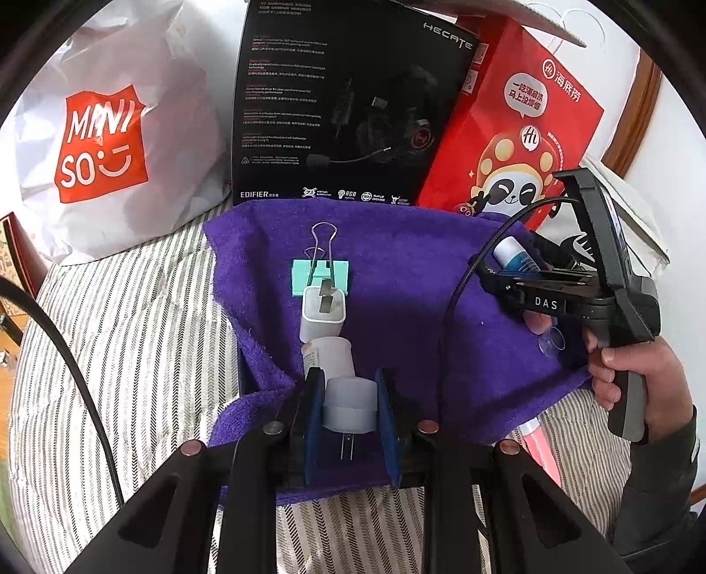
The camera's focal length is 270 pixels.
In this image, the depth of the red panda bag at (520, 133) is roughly 21.4 centimetres.
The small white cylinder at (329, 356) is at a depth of 14.5 centimetres.
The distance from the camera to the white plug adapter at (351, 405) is 10.1 centimetres.
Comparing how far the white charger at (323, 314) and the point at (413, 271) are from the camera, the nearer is the white charger at (323, 314).
